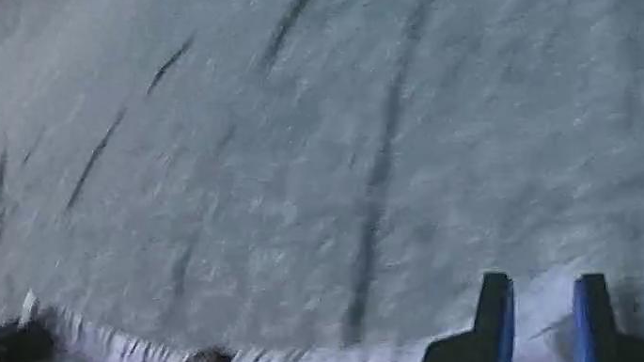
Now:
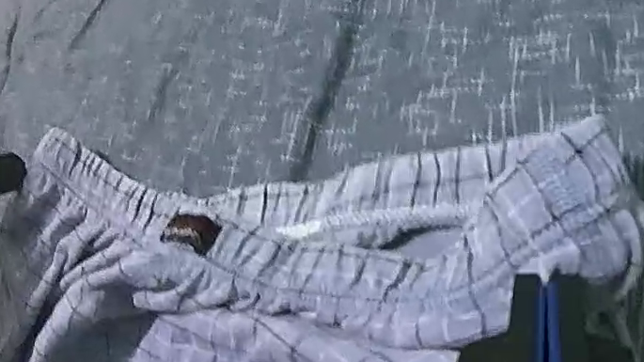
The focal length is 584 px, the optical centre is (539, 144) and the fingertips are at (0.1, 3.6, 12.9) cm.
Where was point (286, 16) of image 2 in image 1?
[298, 198]
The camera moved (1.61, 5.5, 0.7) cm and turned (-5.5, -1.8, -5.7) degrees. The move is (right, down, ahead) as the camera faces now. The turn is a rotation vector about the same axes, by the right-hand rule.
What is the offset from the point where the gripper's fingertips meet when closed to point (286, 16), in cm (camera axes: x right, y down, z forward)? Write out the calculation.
Same point in image 1: (298, 198)
Lens distortion: too large to triangulate
Depth by eye ≈ 27.7 cm
Right of the camera ≈ -13.1 cm
Down from the camera ≈ -6.6 cm
From the fingertips = (right, down, depth) - fingertips = (-13.1, -6.6, 27.7) - (0.1, 3.6, 12.9) = (-13.2, -10.2, 14.8) cm
Would the fingertips close on that exact spot? no
